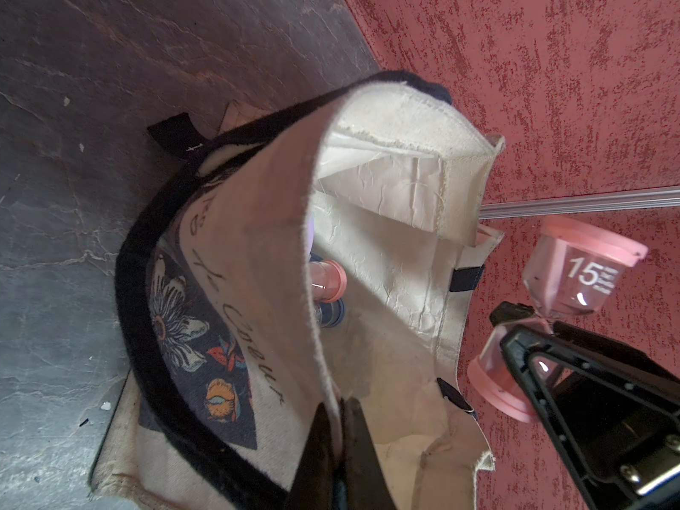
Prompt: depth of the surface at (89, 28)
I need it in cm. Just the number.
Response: 20.5

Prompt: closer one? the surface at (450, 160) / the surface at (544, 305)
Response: surface at (544, 305)

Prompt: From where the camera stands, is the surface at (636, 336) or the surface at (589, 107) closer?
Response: surface at (589, 107)

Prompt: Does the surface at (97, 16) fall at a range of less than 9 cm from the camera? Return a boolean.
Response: false

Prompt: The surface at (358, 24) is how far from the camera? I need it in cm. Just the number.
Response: 47.5

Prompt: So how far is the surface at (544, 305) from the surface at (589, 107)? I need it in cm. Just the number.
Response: 58.7

